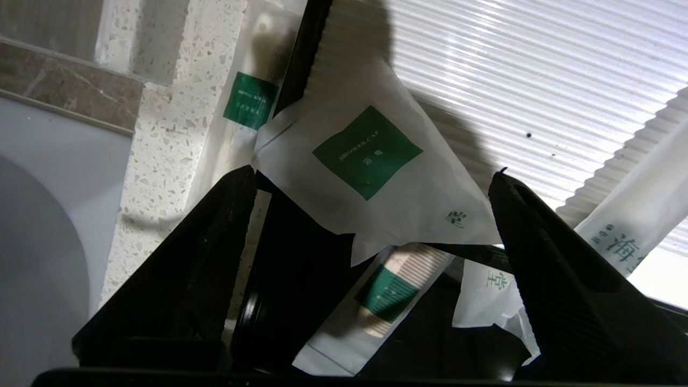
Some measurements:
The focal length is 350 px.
> Distance of the spot at pixel (385, 278) from the lens? In cm, please. No need to be exact.
21 cm
> Distance of the spot at pixel (343, 20) from the lens? In cm, please. No need to be exact.
14 cm
> Distance of the spot at pixel (633, 196) from the lens? In cm, please. No need to be exact.
13 cm
> Distance of the spot at pixel (147, 101) from the lens? In cm, please. No need to be exact.
22 cm
> Distance of the spot at pixel (273, 151) from the lens? In cm, please. No need to be exact.
14 cm
> Distance of the spot at pixel (193, 87) from the lens? In cm, please. No need to be exact.
22 cm
> how far between the spot at pixel (385, 278) and the spot at pixel (343, 20)
In cm, please. No need to be exact.
14 cm
> the spot at pixel (582, 285) further than 10 cm from cam
Answer yes or no.
no
